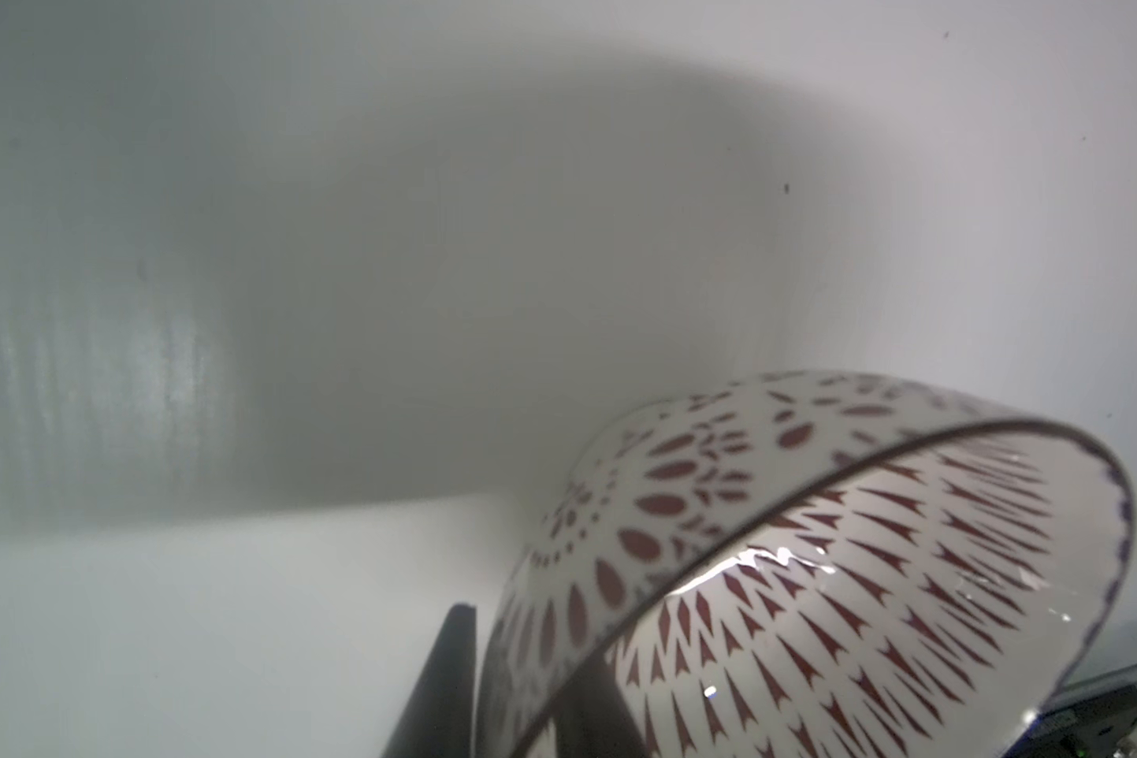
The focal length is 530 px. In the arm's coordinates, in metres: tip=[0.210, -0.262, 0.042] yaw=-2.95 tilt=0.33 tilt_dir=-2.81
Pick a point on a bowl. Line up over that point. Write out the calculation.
Bowl: pixel (821, 549)
Spot straight below the gripper: (474, 518)
Offset right in the image ≈ 0.080 m
Offset up in the image ≈ -0.014 m
Image right, in the arm's axes = (cos(yaw), sin(yaw)) = (cos(-2.95), sin(-2.95)) = (-0.982, -0.190)
Image up, in the arm's axes = (-sin(yaw), cos(yaw)) = (0.190, -0.982)
Move = offset right · image right + offset up · image up = 0.080 · (-0.982, -0.190) + (-0.014) · (0.190, -0.982) = (-0.081, -0.001) m
Goal = tip + move = (0.210, -0.262) + (-0.081, -0.001) = (0.129, -0.263) m
Distance to move = √((-0.081)² + (-0.001)²) = 0.081 m
Lined up to begin with (within 0.02 m)? 0.081 ≥ 0.02, so no
